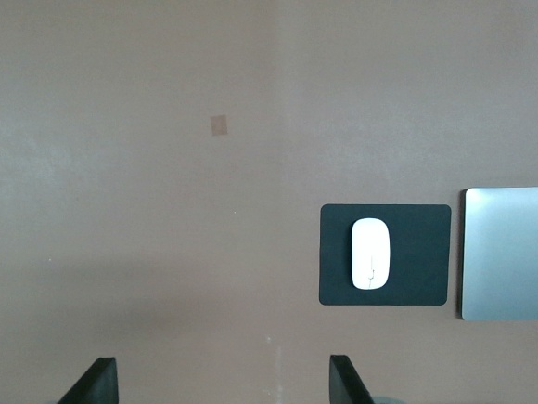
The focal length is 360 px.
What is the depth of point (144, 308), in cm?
58.6
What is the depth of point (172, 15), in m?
0.535
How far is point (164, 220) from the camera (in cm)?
57.0
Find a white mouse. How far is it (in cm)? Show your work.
Location: (371, 251)
Endpoints: (371, 218), (371, 289)
Size in the image = 289 − 218 = 71 px
True size ≈ 11.2 cm
Depth = focal length × true size / size in the image = 360 × 11.2 / 71 = 56.8 cm
